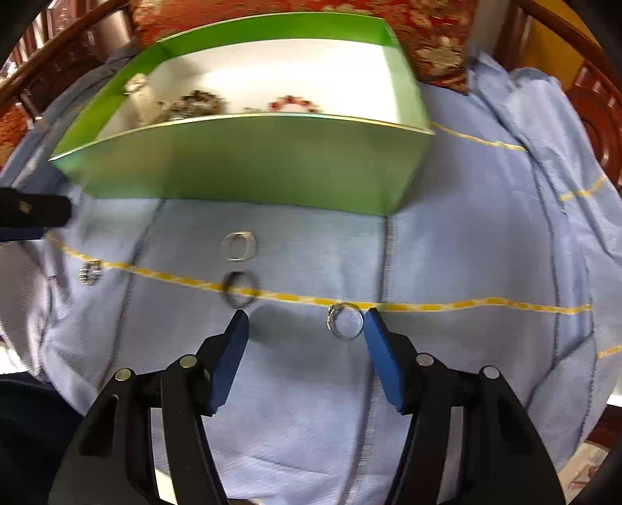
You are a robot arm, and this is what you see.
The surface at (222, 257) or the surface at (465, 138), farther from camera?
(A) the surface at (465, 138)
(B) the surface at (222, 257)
A

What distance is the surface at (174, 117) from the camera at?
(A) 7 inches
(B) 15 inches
A

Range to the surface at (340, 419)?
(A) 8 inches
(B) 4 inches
B

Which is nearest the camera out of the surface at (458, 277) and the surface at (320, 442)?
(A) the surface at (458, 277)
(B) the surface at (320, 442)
B

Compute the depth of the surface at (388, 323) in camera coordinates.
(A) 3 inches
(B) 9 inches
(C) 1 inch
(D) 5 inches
D

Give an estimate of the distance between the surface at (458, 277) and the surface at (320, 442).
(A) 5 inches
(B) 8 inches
A

